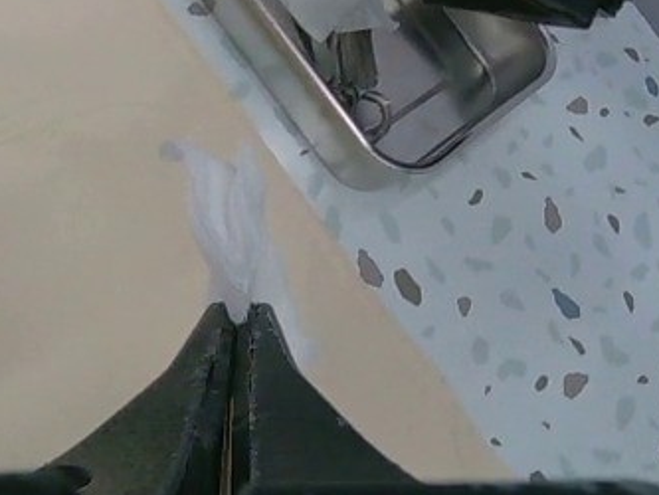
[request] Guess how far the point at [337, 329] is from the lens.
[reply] 36.5 cm
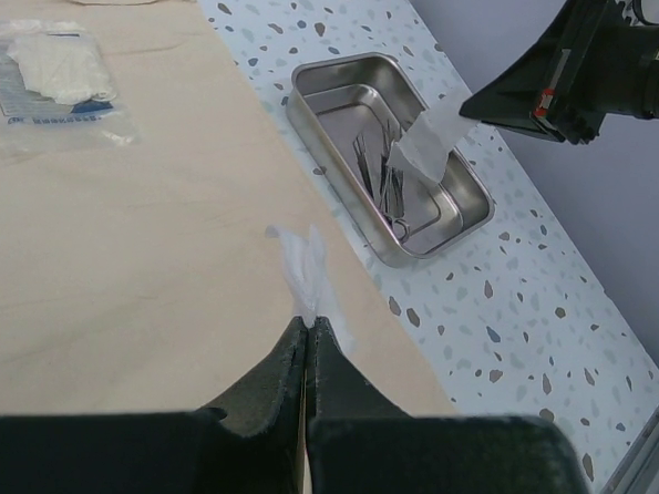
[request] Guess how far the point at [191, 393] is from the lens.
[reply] 31.4 cm
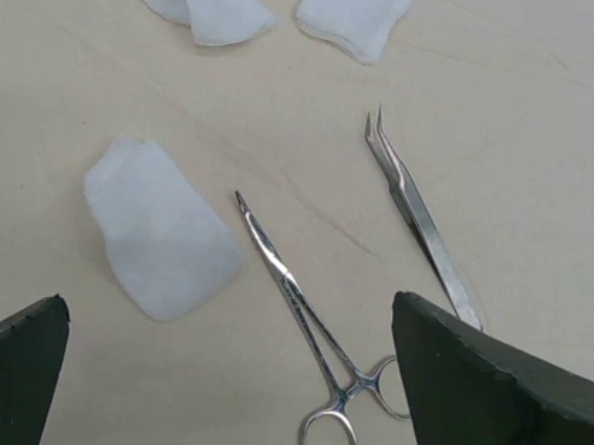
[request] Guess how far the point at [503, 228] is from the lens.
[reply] 28.9 cm
